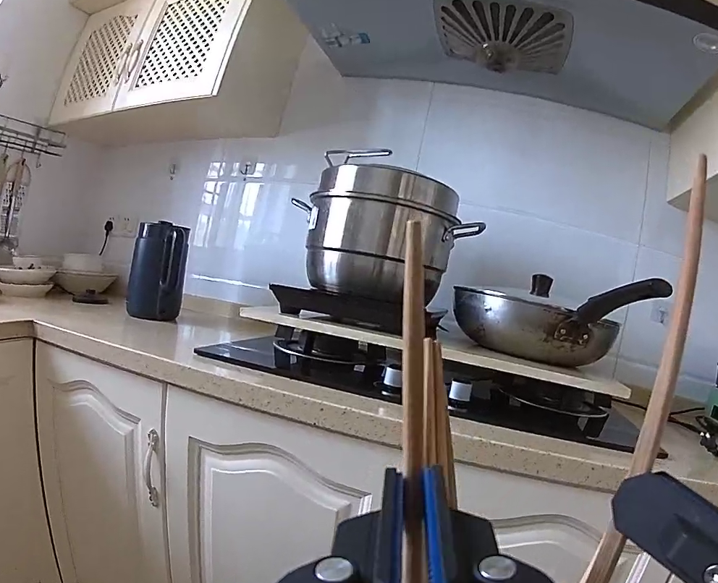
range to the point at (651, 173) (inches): 34
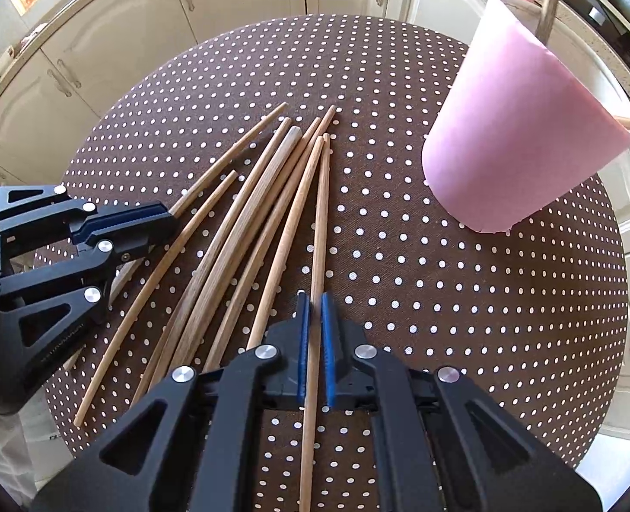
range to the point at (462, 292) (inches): 5
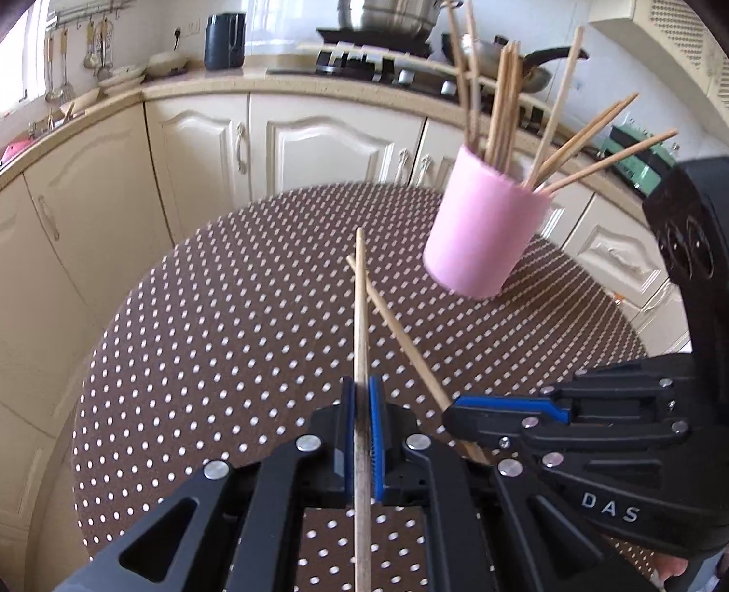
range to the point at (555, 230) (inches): 21
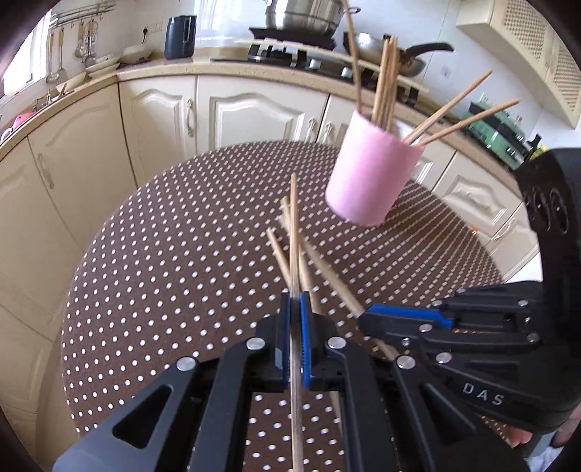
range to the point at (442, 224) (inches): 10
